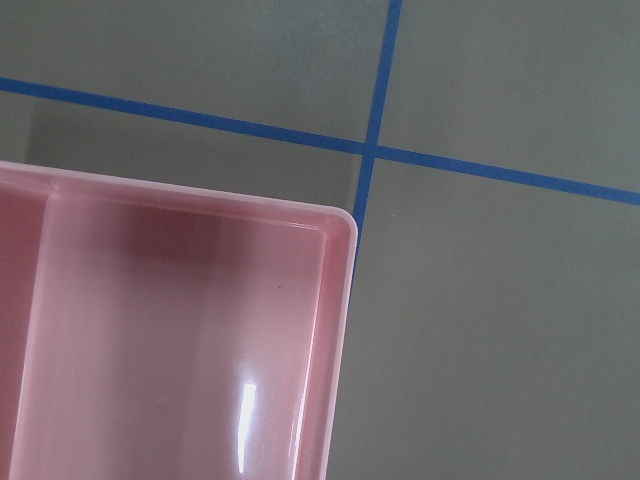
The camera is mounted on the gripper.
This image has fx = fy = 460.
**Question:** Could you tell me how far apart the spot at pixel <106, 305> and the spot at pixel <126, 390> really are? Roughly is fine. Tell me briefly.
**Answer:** About 70 millimeters apart.

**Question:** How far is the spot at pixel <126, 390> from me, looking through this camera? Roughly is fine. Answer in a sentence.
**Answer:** It's roughly 368 millimeters from the lens.

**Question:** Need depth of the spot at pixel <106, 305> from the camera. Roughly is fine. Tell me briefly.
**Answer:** Roughly 369 millimeters.

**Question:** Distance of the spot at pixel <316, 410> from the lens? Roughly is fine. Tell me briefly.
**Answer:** Around 360 millimeters.

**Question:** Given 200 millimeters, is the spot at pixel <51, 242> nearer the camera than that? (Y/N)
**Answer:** N.

